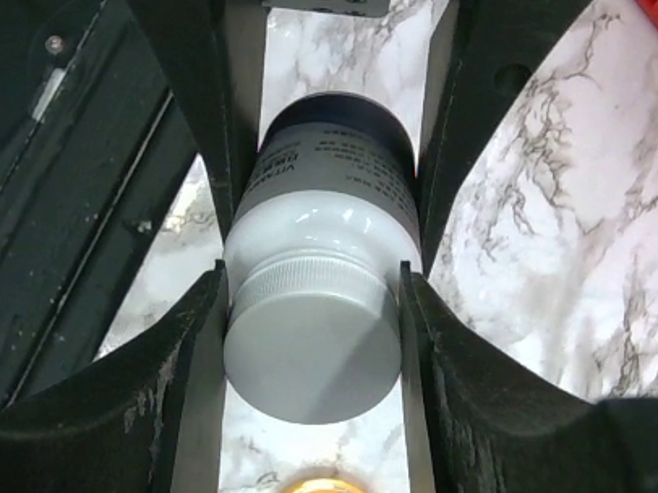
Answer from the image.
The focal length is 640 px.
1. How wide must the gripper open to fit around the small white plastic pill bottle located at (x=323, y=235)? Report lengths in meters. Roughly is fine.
I'd say 0.05 meters.
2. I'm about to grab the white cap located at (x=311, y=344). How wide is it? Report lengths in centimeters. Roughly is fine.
Something like 4 centimeters.
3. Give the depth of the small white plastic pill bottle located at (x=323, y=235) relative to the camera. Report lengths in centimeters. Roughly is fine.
Roughly 14 centimeters.
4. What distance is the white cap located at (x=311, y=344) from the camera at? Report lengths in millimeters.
About 137 millimeters.
